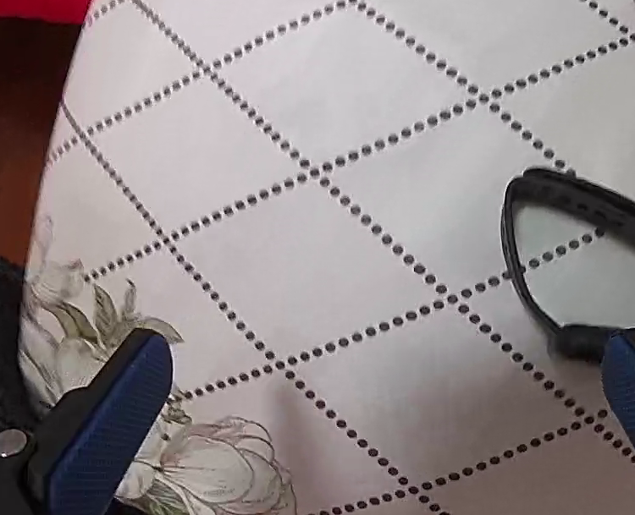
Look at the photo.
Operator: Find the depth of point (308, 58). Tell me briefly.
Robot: Close to 7.1 inches.
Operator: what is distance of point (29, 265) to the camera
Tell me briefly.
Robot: It's 8.3 inches away.
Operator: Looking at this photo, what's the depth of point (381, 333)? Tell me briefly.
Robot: Maybe 6.6 inches.
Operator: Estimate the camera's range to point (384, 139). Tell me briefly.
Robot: It's about 6.7 inches away.
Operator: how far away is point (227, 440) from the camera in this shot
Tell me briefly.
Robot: I'd say 7.2 inches.
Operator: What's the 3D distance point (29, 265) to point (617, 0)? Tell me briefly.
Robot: It comes to 10.5 inches.
